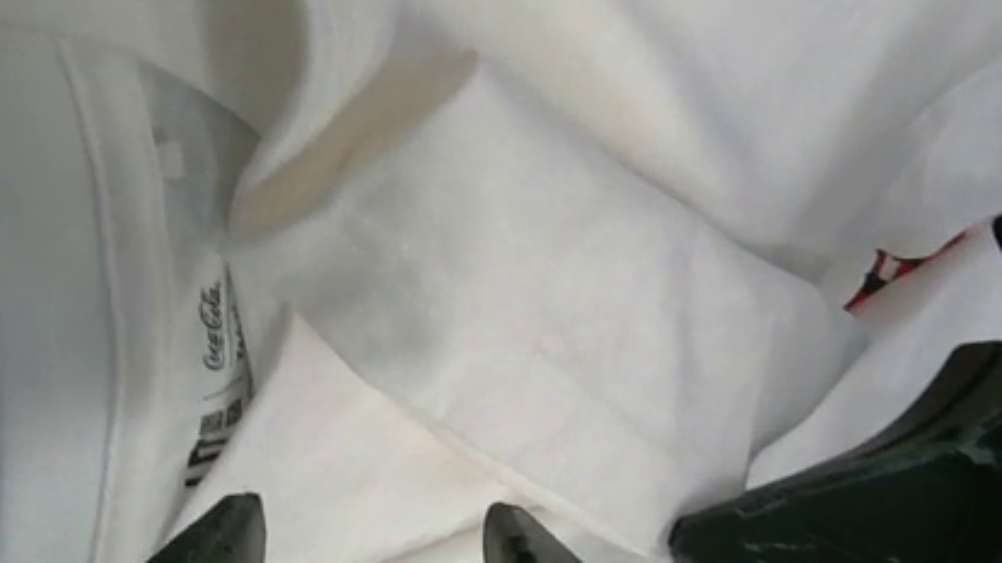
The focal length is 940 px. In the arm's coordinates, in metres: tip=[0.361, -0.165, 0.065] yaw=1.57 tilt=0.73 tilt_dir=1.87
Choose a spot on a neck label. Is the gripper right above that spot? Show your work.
Neck label: at (223, 329)
Where the gripper would land: (221, 388)
Gap right in the picture: about 0.002 m
Gap up in the picture: about 0.012 m
Picture right, in the arm's axes = (cos(yaw), sin(yaw)) = (cos(1.57), sin(1.57)) = (0.001, 1.000)
Picture up, in the arm's axes = (-sin(yaw), cos(yaw)) = (-1.000, 0.001)
Move = gap right * picture right + gap up * picture up = 0.002 * (0.001, 1.000) + 0.012 * (-1.000, 0.001) = (-0.012, 0.002) m
New position = tip + move = (0.361, -0.165) + (-0.012, 0.002) = (0.349, -0.163) m
Distance to move = sqrt((-0.012)^2 + 0.002^2) = 0.012 m
Lined up (within 0.02 m)? 0.012 < 0.02, so yes
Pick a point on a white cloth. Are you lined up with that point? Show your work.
White cloth: at (575, 172)
Where the gripper would land: (221, 388)
Gap right in the picture: about 0.075 m
Gap up in the picture: about 0.027 m
Picture right, in the arm's axes = (cos(yaw), sin(yaw)) = (cos(1.57), sin(1.57)) = (0.001, 1.000)
Picture up, in the arm's axes = (-sin(yaw), cos(yaw)) = (-1.000, 0.001)
Move = gap right * picture right + gap up * picture up = 0.075 * (0.001, 1.000) + 0.027 * (-1.000, 0.001) = (-0.027, 0.075) m
New position = tip + move = (0.361, -0.165) + (-0.027, 0.075) = (0.334, -0.090) m
Distance to move = sqrt((-0.027)^2 + 0.075^2) = 0.080 m
Lined up (within 0.02 m)? 0.080 >= 0.02, so no
